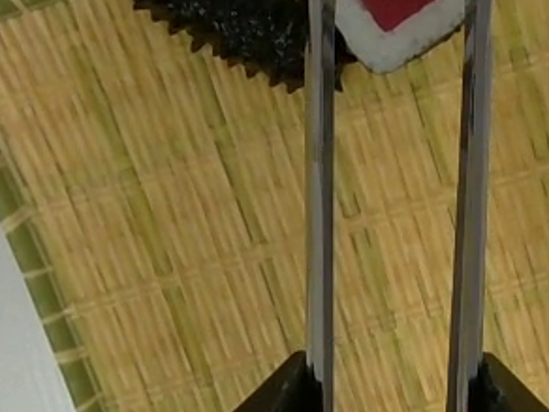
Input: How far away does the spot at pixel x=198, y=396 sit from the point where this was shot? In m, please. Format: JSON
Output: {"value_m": 0.266}
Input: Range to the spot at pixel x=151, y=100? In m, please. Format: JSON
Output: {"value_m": 0.258}
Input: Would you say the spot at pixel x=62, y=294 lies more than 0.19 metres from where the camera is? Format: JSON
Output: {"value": true}
